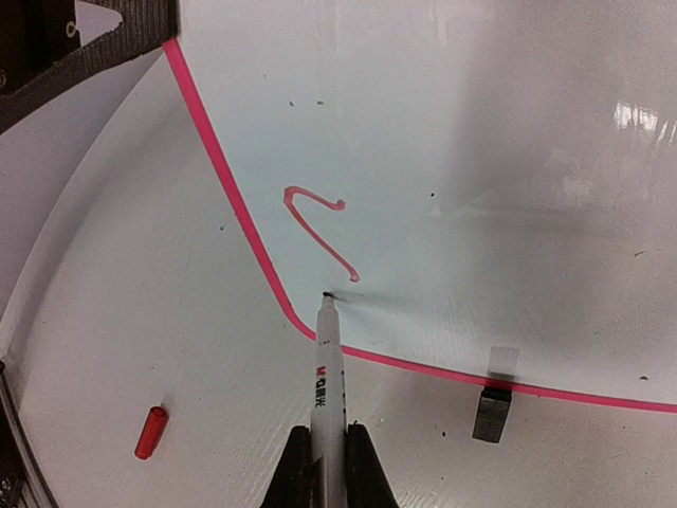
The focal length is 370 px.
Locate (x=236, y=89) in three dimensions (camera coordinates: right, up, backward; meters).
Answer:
(-0.026, 0.046, -0.092)

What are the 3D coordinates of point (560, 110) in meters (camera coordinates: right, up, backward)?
(0.048, 0.030, -0.063)

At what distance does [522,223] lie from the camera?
0.087 meters

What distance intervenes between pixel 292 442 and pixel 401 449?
11.0cm

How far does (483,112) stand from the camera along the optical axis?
71 mm

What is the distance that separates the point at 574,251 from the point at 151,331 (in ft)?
0.903

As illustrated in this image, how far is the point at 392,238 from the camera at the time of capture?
110 millimetres

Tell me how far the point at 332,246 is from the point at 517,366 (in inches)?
3.49

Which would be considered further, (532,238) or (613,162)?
(532,238)

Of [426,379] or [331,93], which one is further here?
[426,379]

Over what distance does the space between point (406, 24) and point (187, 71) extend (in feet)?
0.214

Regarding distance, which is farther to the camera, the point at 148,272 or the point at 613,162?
the point at 148,272

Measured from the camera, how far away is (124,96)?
18.04 inches

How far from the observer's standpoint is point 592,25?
4.8cm

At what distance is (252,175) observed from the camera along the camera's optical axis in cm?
11.5

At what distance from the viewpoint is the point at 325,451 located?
0.082 metres

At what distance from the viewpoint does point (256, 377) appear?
0.692 feet

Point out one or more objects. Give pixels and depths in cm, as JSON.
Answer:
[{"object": "marker", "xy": [327, 370], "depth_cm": 10.8}]
